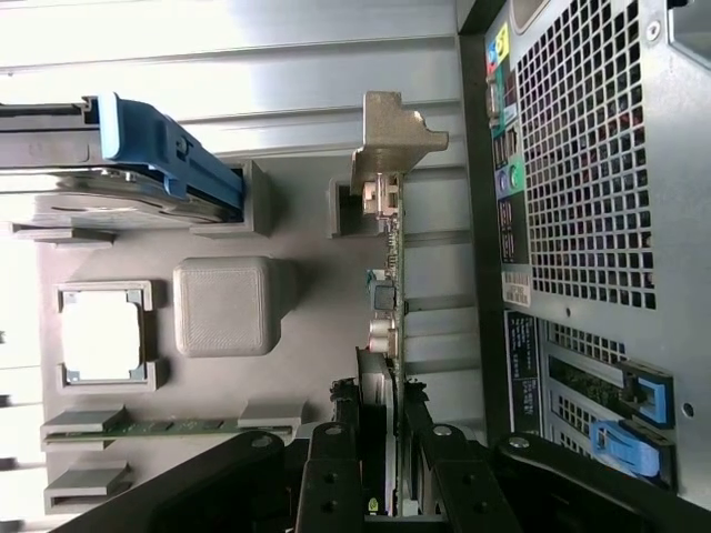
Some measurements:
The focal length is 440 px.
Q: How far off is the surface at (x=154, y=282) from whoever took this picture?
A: It's 262 millimetres away.
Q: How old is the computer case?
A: Can't tell from the photo.
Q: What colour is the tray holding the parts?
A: The tray is grey.
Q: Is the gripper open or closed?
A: Closed on something.
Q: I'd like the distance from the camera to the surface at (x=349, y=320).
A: 266 millimetres from the camera.
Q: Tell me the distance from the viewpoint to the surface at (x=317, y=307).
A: Approximately 265 millimetres.
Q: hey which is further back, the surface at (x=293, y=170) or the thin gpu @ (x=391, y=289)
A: The surface at (x=293, y=170) lies farther out.
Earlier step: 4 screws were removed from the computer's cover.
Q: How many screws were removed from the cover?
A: 4 screws.
